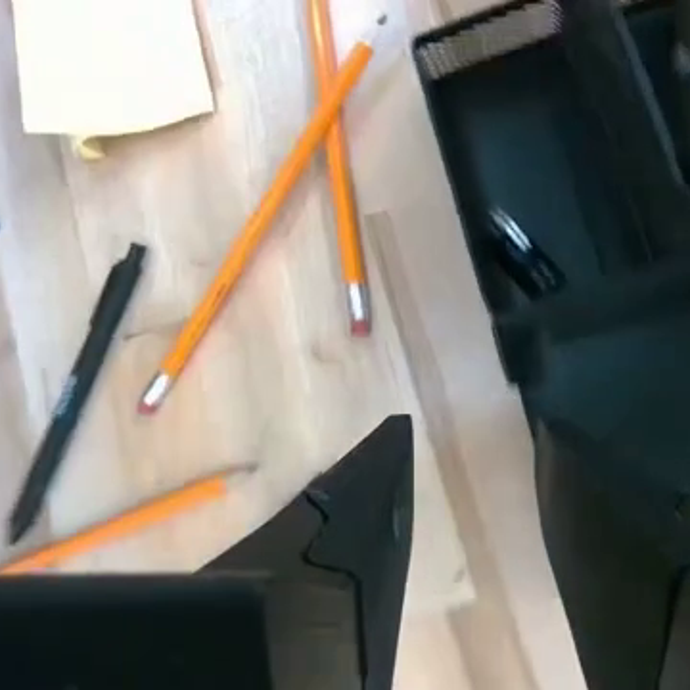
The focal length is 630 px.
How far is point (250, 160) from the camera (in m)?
0.271
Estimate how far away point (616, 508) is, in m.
0.074
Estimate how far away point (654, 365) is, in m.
0.225
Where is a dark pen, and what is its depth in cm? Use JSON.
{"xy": [125, 275], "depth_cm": 27.7}
